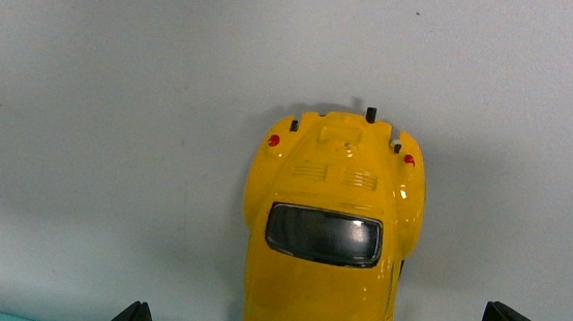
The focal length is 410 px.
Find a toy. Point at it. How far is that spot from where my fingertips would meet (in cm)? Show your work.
Where the fingertips would meet: at (308, 305), depth ≈ 10.2 cm
Toy: at (333, 201), depth ≈ 9.1 cm
Forward = object depth - fingertip depth = 9.1 - 10.2 = -1.1 cm
Right of the fingertips ≈ 0.5 cm
Down from the fingertips ≈ -2.5 cm
Distance = sqrt(forward^2 + right^2 + down^2) = sqrt((-1.1)^2 + 0.5^2 + (-2.5)^2) = 2.8 cm
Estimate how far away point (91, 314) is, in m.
0.177
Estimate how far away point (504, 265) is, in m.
0.119
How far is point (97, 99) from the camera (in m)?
0.125
